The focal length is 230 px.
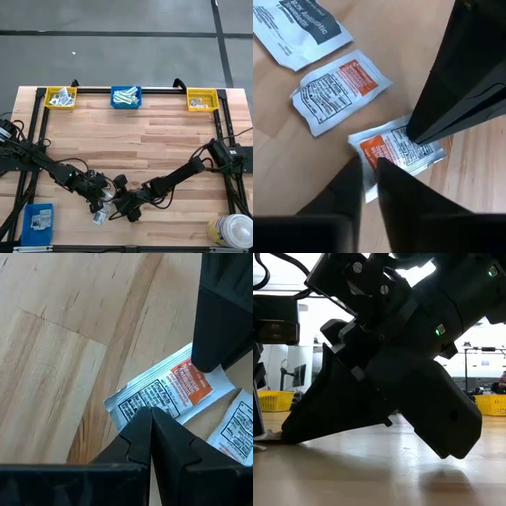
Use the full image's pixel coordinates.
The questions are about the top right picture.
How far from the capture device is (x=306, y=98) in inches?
4.37

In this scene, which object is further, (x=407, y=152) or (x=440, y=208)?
(x=407, y=152)

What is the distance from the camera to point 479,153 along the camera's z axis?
17.4cm

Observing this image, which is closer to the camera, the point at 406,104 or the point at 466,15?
the point at 466,15

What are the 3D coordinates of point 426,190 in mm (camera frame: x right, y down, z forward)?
(14, 20, 73)

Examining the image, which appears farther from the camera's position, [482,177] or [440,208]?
[482,177]

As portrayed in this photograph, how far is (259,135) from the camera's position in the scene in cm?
9.4

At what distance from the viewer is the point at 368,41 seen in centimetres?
15.5

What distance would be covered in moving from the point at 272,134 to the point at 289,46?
0.050 meters

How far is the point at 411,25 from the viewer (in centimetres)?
18.9

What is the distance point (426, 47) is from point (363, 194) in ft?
0.429

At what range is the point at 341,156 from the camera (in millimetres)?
113

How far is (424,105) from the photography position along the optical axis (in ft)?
0.431

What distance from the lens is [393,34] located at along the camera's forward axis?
0.173 m

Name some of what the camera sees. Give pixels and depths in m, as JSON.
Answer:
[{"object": "orange-labelled packets", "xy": [340, 89], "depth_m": 0.124}, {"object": "dark-banded white packet", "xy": [296, 28], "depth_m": 0.122}]

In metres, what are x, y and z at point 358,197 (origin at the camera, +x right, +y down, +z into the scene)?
(-0.007, 0.024, 0.076)

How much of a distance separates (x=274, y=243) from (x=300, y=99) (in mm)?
84

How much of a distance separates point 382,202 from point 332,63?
0.080m
